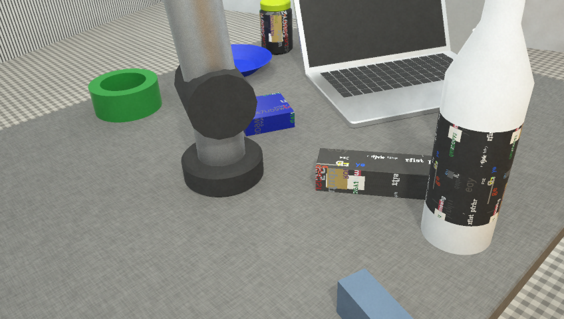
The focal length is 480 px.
> In this picture, how far from the camera is the box near column 372, row 173? (in m) Digits only.
0.577
> Judging from the image, how far is point column 477, row 139 from point column 3, row 121? (in m) Digits only.
2.264
> Could you figure out which of the laptop near column 375, row 56 and point column 477, row 139 is farther away?
laptop near column 375, row 56
> Please give distance of the laptop near column 375, row 56 from the jar near column 276, row 26. (in m) Digits only.
0.212
> What distance is the jar near column 276, row 26 from the camera at? (in m) Digits only.
0.974
> Tell me which of point column 494, row 104 and point column 161, row 248 is more distant from the lens.
point column 161, row 248
> Estimate the true distance between the box near column 372, row 173 and point column 161, row 248. (in m) Digits only.
0.263
> what's the real distance point column 513, row 171 to point column 503, row 157
(in m) Digits only.
0.214
